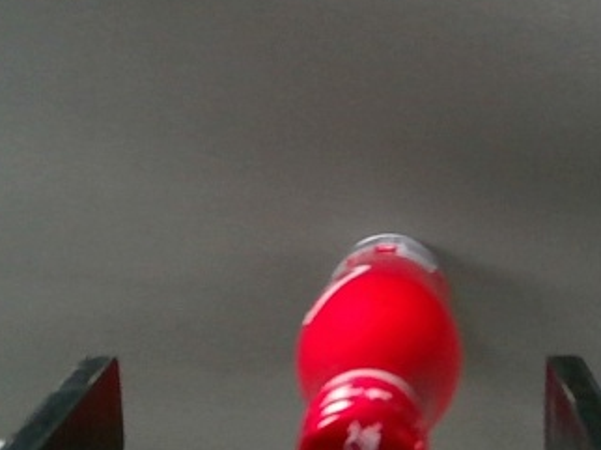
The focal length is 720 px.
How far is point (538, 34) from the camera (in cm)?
34.0
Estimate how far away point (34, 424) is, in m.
0.115
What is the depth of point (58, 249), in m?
0.342
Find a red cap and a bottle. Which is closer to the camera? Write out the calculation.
Red cap: at (364, 437), depth: about 17.0 cm
Bottle: at (376, 350), depth: about 20.1 cm
Depths: 17.0 < 20.1
Answer: red cap
